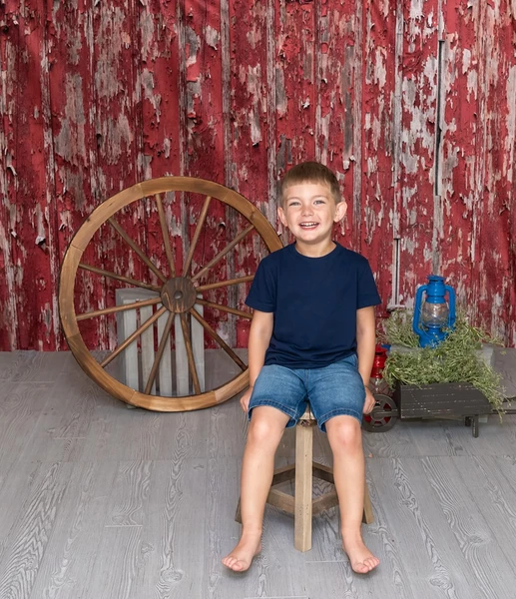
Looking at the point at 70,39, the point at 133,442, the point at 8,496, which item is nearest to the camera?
the point at 8,496

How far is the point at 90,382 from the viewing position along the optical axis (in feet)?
10.6

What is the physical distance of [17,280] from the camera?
364 centimetres

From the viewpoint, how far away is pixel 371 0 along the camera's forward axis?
11.1 feet

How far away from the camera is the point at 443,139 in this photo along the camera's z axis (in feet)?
11.5

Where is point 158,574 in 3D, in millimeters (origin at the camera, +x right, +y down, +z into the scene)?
(-234, 646, 1836)

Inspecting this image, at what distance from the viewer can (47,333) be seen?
12.1 feet

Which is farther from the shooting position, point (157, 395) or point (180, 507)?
point (157, 395)

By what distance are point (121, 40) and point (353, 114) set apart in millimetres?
1072

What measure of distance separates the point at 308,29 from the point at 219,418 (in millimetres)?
1750

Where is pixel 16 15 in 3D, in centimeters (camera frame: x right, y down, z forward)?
(-105, -124, 341)

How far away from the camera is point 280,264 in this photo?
2.12 meters

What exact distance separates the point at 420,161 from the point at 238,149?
0.83 metres

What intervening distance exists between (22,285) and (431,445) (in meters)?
2.06

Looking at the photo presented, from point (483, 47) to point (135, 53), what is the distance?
1.53m

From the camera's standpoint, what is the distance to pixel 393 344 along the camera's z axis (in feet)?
9.33

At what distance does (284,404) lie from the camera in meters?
1.95

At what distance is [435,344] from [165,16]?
6.07ft

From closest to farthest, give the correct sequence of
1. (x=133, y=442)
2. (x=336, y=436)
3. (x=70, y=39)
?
(x=336, y=436) < (x=133, y=442) < (x=70, y=39)

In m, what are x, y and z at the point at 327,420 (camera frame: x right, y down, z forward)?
(0.17, 0.30, 1.92)

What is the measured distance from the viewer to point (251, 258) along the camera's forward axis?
362 centimetres

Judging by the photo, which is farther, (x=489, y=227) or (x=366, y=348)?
(x=489, y=227)

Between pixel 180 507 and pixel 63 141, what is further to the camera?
pixel 63 141
